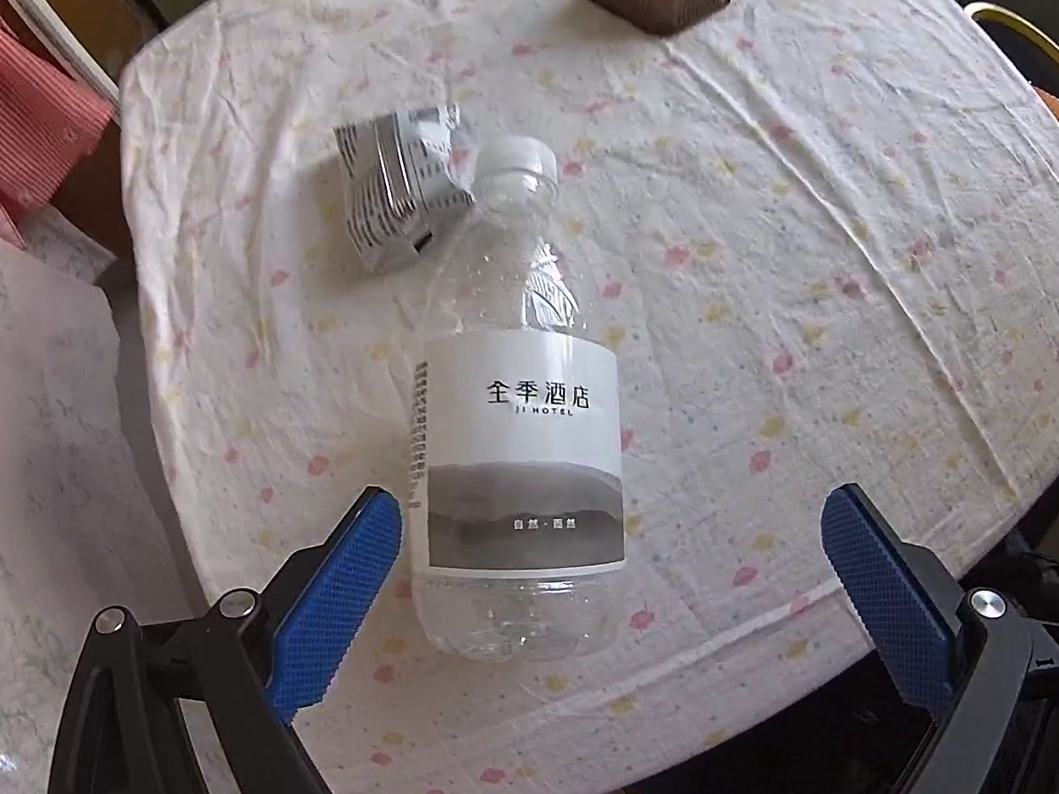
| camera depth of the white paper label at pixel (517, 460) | 0.131 m |
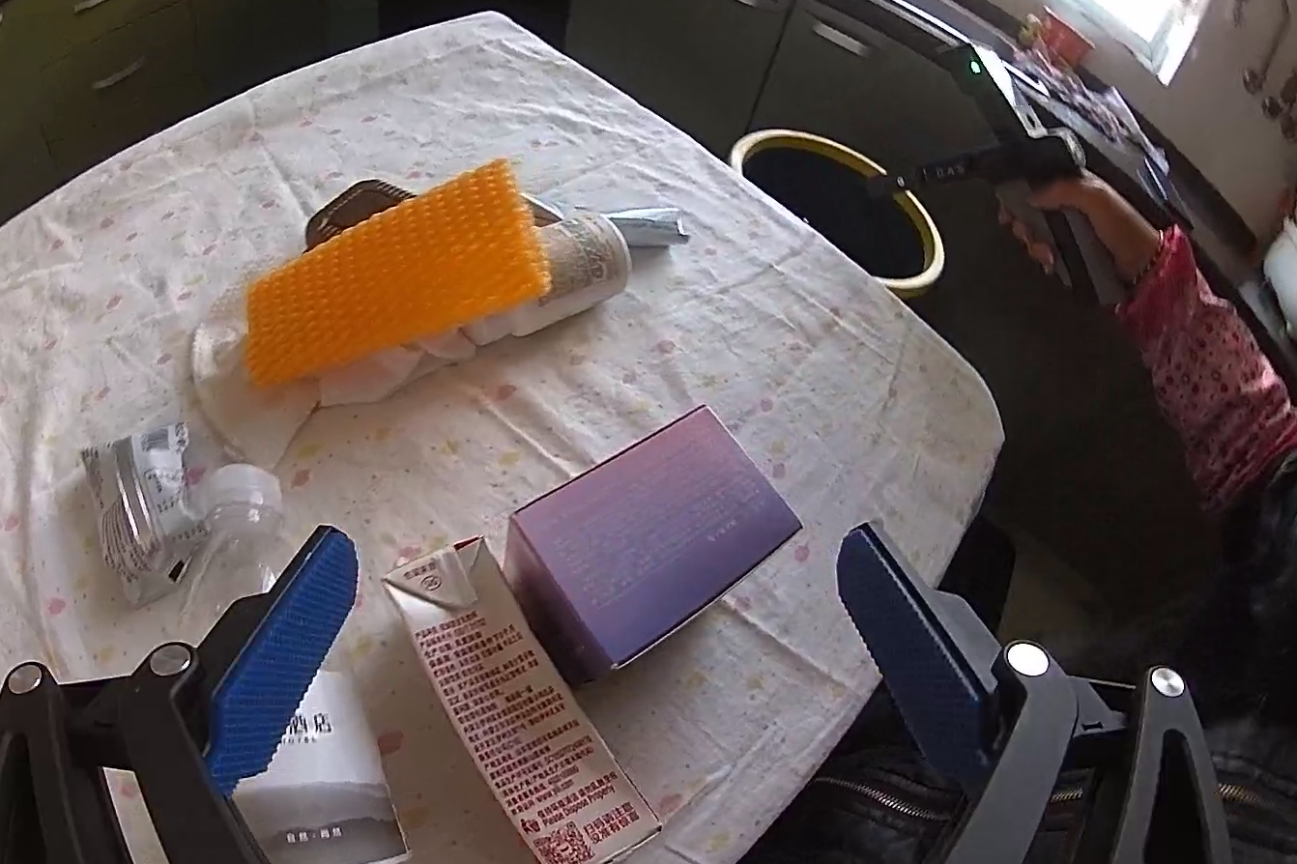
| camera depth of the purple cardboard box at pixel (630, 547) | 0.164 m |
